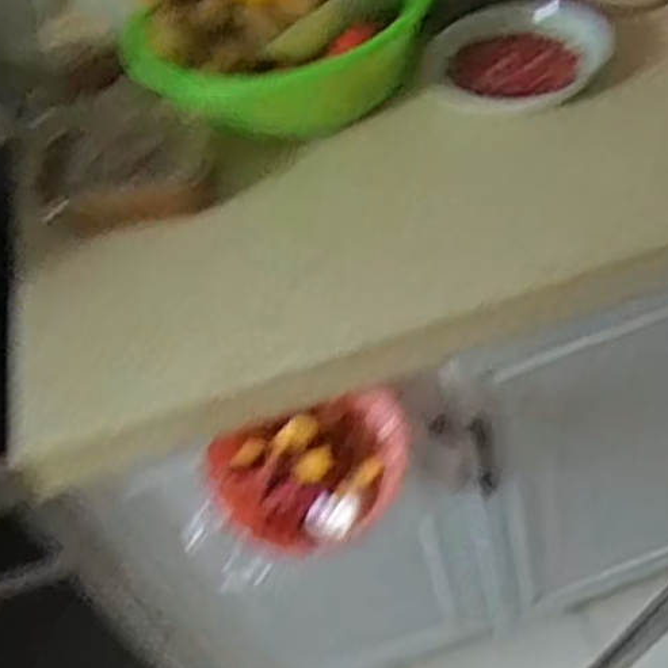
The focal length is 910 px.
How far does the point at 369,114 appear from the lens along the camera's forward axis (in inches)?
36.77

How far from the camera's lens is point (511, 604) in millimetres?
1322

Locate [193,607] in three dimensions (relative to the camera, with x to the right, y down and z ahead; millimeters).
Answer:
(-167, 324, 1105)

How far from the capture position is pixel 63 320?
937mm

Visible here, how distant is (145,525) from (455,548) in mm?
442

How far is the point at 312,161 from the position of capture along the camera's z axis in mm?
941

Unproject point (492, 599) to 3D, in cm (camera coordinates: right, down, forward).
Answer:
(22.7, 37.8, 130.3)

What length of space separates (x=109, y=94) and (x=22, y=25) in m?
0.225

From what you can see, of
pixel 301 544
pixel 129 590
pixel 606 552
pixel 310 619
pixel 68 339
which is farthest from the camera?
pixel 606 552

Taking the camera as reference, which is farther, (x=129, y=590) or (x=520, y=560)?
(x=520, y=560)

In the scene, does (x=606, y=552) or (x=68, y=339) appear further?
(x=606, y=552)

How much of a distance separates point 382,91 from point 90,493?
1.594 ft

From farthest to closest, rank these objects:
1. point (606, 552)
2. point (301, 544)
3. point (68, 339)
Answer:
point (606, 552) > point (68, 339) > point (301, 544)

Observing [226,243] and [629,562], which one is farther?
[629,562]

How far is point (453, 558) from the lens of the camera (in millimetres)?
1211

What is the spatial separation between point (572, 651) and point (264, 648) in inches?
19.36

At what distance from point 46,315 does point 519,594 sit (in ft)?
2.573

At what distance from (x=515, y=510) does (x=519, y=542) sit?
0.077 meters

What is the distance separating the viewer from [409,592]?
1211 millimetres

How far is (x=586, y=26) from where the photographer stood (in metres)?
1.015

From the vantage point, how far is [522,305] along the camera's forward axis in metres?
0.806

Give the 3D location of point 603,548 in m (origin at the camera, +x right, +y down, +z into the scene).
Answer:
(0.387, 0.307, 1.297)

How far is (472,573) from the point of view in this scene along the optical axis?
124.6 centimetres
